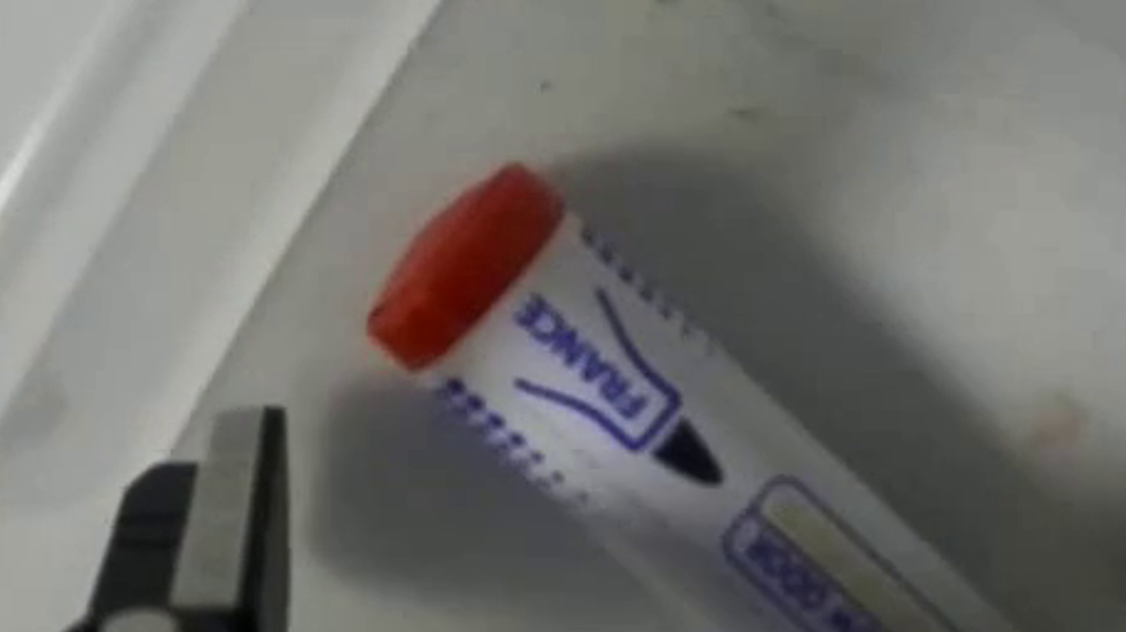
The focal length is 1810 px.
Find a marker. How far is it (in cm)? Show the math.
Location: (522, 317)
Endpoints: (734, 623), (864, 487)
Apparent size = sqrt((864 - 734)^2 + (623 - 487)^2) = 188 px
Actual size ≈ 1.7 cm
Depth = focal length * actual size / apparent size = 1810 * 1.7 / 188 = 16.4 cm
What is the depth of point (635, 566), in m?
0.162
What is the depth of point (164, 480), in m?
0.150
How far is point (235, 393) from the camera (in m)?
0.171
